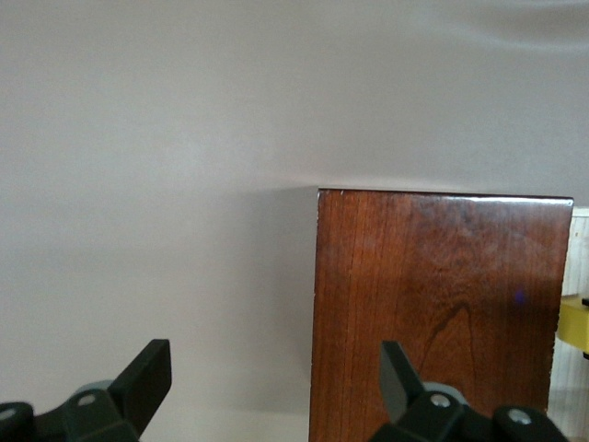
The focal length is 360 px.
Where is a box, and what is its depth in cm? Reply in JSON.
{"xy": [441, 294], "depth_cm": 37.6}
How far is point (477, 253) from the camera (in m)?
0.368
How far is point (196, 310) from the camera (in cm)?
62.1
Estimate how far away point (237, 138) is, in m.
0.581
